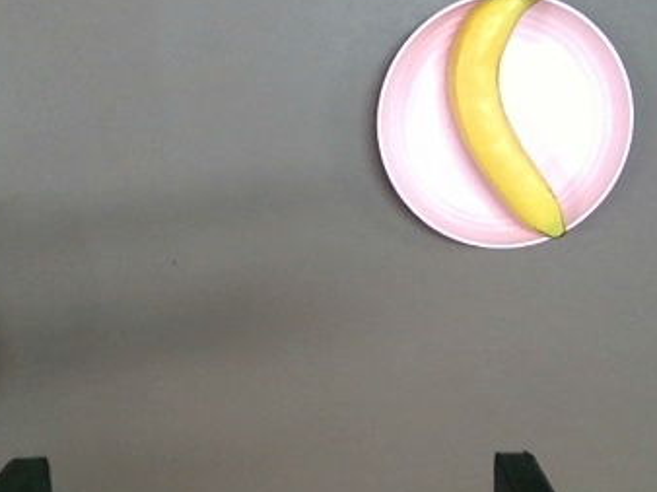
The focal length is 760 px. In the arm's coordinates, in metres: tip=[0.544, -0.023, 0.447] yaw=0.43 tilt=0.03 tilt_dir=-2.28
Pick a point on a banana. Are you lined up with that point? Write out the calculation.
Banana: pixel (498, 152)
Spot straight below the gripper: (321, 195)
Error right in the image ≈ 0.133 m
Error up in the image ≈ 0.037 m
Image right, in the arm's axes = (cos(yaw), sin(yaw)) = (cos(0.43), sin(0.43)) = (0.909, 0.417)
Image up, in the arm's axes = (-sin(yaw), cos(yaw)) = (-0.417, 0.909)
Move = error right · image right + error up · image up = 0.133 · (0.909, 0.417) + 0.037 · (-0.417, 0.909) = (0.105, 0.089) m
Goal = tip + move = (0.544, -0.023) + (0.105, 0.089) = (0.649, 0.066) m
Length of the move = √(0.105² + 0.089²) = 0.138 m
Lined up (within 0.02 m)? 0.138 ≥ 0.02, so no
